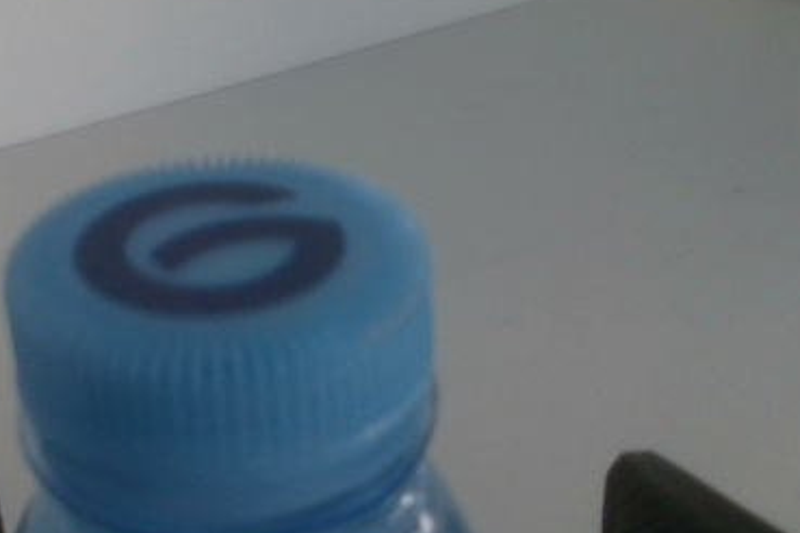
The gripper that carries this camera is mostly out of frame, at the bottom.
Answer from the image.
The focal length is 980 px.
Moving forward 150 millimetres along where it's aimed, does the hand stay short of the blue cap at pixel (224, 321)? (yes/no) Answer: Yes.
Relative to the gripper, how far over to the left or right is the blue cap at pixel (224, 321) (millimetres)? Answer: Left by 22 millimetres.
